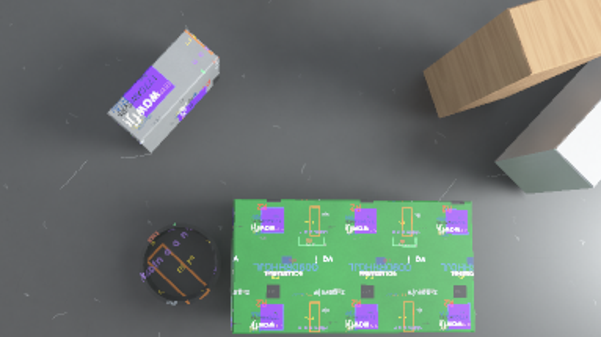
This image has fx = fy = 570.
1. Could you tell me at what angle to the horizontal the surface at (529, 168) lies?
roughly 90°
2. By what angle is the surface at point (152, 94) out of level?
roughly 0°
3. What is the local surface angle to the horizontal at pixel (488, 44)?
roughly 90°
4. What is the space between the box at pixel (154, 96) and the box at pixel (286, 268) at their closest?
roughly 61mm
